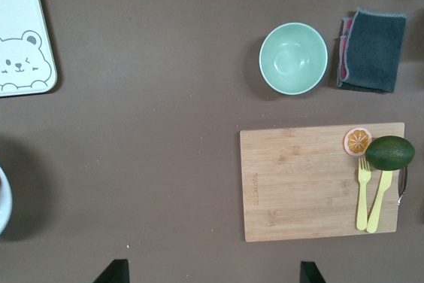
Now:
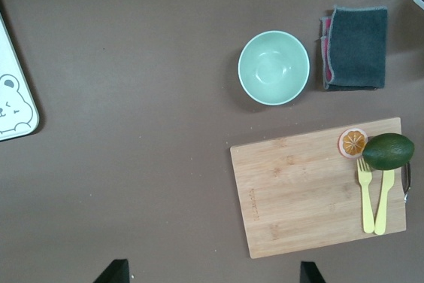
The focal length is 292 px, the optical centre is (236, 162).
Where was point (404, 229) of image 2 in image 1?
[394, 230]
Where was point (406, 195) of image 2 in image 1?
[400, 198]
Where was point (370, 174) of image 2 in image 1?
[369, 173]
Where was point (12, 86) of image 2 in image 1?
[34, 42]
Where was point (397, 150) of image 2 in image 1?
[399, 152]
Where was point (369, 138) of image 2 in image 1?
[373, 138]
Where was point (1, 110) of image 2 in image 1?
[19, 65]
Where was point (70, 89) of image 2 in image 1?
[91, 53]
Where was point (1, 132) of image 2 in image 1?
[17, 87]
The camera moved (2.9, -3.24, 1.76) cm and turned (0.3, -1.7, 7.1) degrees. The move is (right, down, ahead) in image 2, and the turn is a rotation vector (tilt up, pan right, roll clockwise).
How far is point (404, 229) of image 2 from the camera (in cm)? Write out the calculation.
In image 1: (394, 230)
Lens distortion: small
Corrected for the turn = (394, 230) rotated by (-0.3, 1.7, -7.1) degrees = (413, 212)
Parallax in y = 212 − 229 = -17 px
Pixels from centre = 212 − 162 = 50 px
Depth = (focal length × move down − pixels from centre × move ahead) ÷ parallax = (292 × (-3.24) − 50 × 1.76) ÷ (-17) = (-946.08 − 88) ÷ (-17) = -1034.08 ÷ (-17) = 60.8 cm
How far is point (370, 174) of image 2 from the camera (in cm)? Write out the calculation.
In image 1: (369, 173)
Lens distortion: small
Corrected for the turn = (369, 173) rotated by (-0.3, 1.7, -7.1) degrees = (380, 157)
Parallax in y = 157 − 174 = -17 px
Pixels from centre = 157 − 162 = -5 px
Depth = (focal length × move down − pixels from centre × move ahead) ÷ parallax = (292 × (-3.24) − (-5) × 1.76) ÷ (-17) = (-946.08 − (-8.8)) ÷ (-17) = -937.28 ÷ (-17) = 55.1 cm
